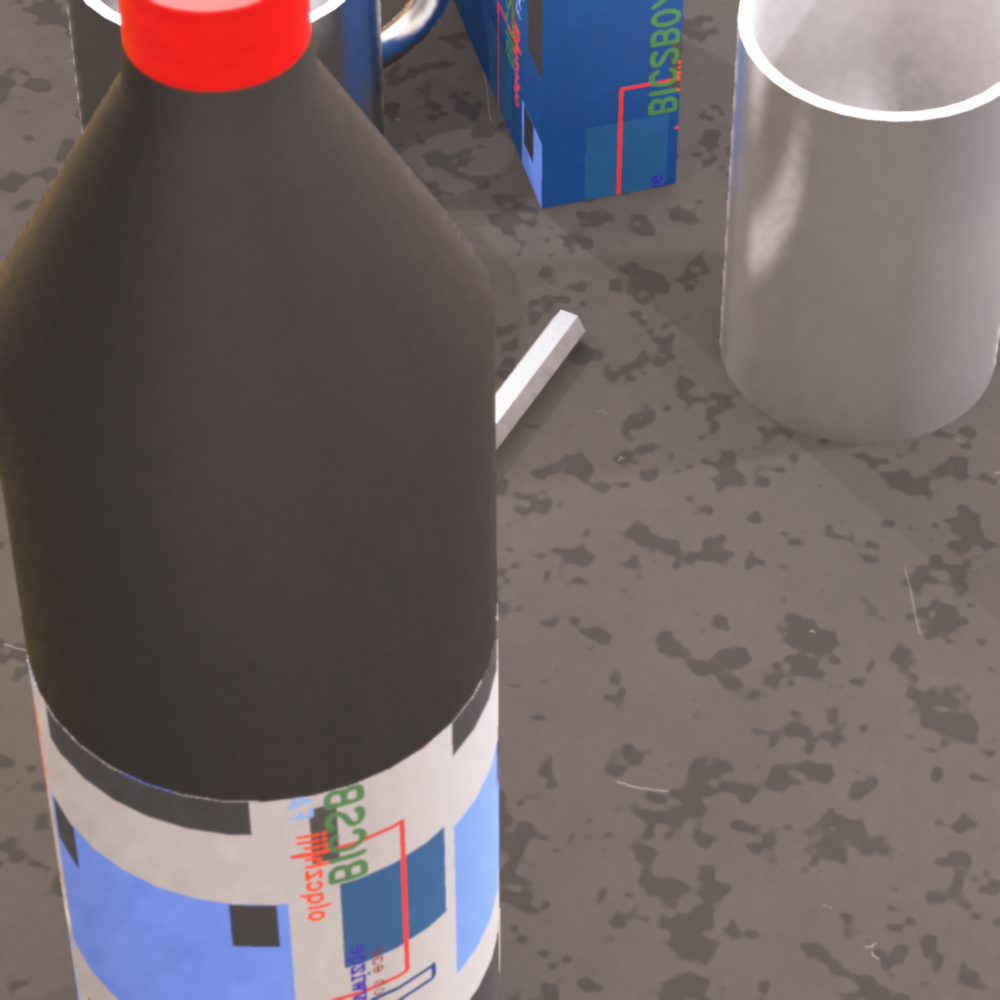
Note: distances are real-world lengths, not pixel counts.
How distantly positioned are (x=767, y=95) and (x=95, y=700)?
0.290m

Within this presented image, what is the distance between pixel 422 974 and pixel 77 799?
8.0cm

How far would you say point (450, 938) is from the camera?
0.698m

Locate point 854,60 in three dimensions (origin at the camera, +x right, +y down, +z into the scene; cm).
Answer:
(9.0, -11.2, 91.5)

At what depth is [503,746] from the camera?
0.849 m

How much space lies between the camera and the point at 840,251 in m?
0.872

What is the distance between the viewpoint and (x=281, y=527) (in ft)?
1.934

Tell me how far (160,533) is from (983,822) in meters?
0.303

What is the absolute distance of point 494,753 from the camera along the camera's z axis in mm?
688

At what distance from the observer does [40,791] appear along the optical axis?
2.757ft

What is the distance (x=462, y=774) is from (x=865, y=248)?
0.249m

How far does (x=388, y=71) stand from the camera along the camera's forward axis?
3.346ft

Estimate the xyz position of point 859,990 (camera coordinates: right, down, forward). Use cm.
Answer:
(8.0, 10.9, 80.1)

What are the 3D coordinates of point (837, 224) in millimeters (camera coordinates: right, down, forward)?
(81, -66, 866)

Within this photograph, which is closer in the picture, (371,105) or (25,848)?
(25,848)

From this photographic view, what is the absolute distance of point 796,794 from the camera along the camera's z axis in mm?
839

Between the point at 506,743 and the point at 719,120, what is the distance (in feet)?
0.765

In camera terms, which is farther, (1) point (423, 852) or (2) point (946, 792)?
(2) point (946, 792)

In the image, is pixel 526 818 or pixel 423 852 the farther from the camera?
pixel 526 818

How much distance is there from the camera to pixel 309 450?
58.3 centimetres

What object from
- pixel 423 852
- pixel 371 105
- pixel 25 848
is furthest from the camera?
pixel 371 105

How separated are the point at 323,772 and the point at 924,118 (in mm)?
277

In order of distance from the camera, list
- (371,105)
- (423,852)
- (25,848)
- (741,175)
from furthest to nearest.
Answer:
(371,105), (741,175), (25,848), (423,852)
